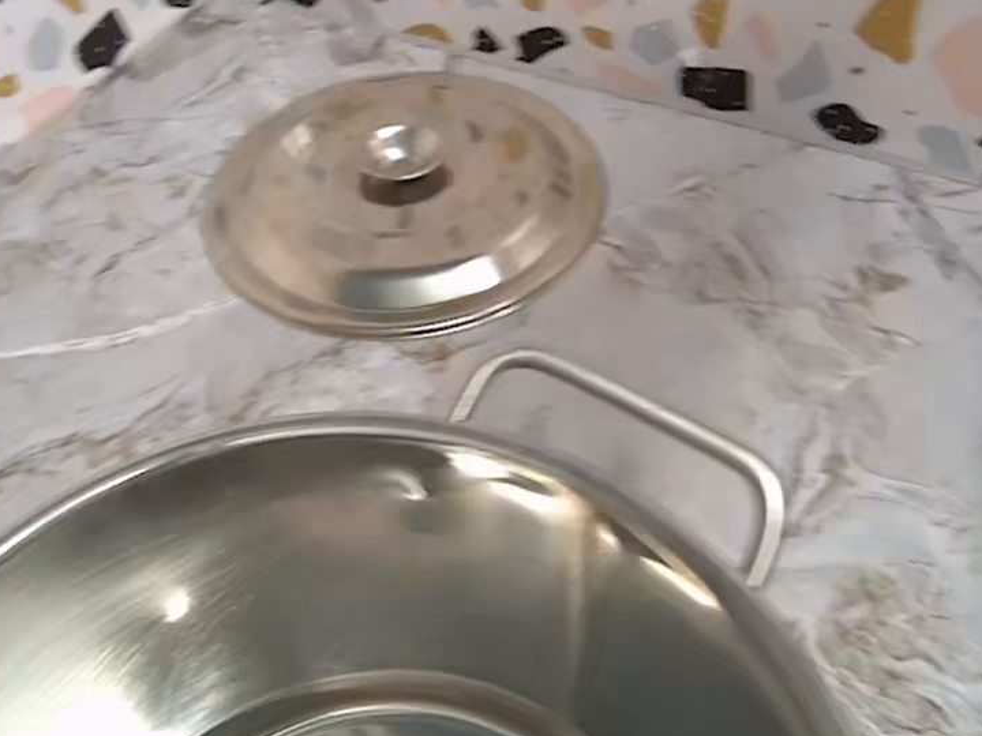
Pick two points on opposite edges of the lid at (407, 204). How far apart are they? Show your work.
True size ~ 25.3 cm
Edges: (209, 204), (602, 204)
Size in pixels = 602 - 209 = 393 px
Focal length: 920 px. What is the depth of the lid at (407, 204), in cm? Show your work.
Depth = focal length * true size / size in pixels = 920 * 25.3 / 393 = 59.2 cm
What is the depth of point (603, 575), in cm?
26.1
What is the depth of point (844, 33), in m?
0.624
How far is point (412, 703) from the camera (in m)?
0.365
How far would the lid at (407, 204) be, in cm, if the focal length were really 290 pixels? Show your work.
Depth = focal length * true size / size in pixels = 290 * 25.3 / 393 = 18.7 cm
